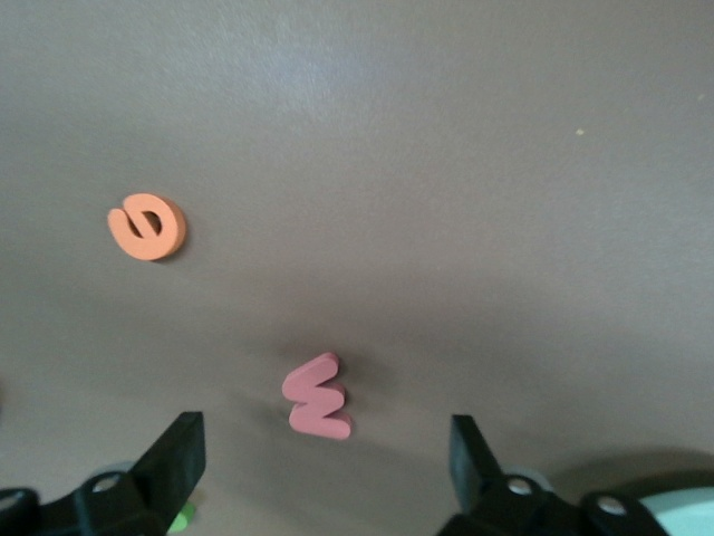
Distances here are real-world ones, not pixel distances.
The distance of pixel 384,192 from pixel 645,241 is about 0.11 m.
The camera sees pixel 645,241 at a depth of 0.17 m.
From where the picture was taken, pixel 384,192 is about 0.17 m away.
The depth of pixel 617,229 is 0.17 m.
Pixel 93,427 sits 0.19 m from the camera.
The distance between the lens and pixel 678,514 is 0.18 m.
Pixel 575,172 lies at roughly 0.17 m from the camera.
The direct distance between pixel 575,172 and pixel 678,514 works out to 0.15 m.
